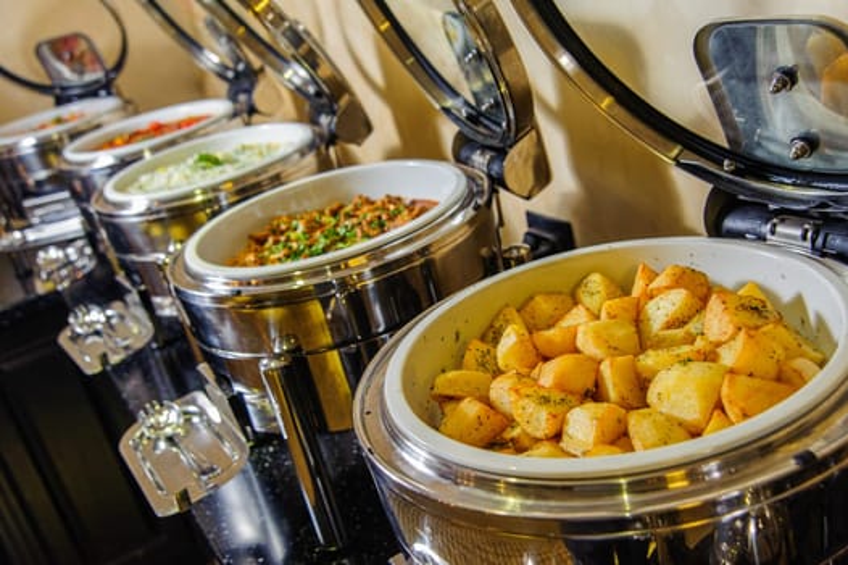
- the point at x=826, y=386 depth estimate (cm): 106
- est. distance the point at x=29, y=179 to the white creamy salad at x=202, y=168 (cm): 94
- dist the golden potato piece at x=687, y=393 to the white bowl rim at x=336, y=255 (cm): 51
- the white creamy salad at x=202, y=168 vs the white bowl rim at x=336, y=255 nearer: white bowl rim
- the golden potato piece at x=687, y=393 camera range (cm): 113
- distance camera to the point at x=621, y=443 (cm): 113
